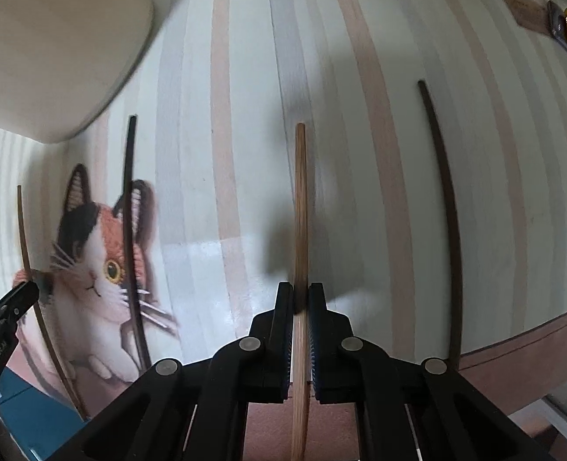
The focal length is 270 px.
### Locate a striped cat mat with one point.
(498,196)

